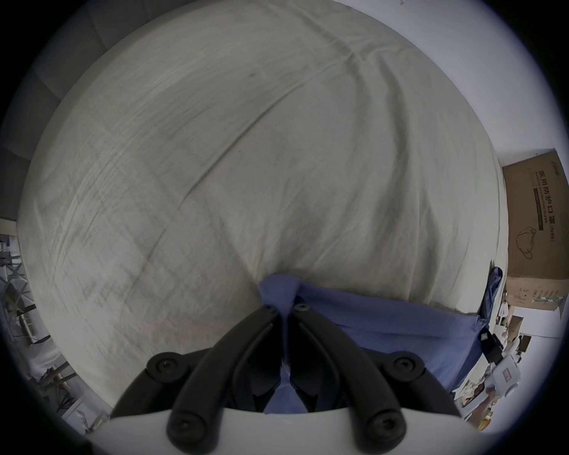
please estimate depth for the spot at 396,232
about 10.2 cm
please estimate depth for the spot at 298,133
about 9.4 cm
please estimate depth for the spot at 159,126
about 8.0 cm
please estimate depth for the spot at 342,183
about 9.7 cm
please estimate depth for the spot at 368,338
about 9.6 cm
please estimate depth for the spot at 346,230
about 9.5 cm
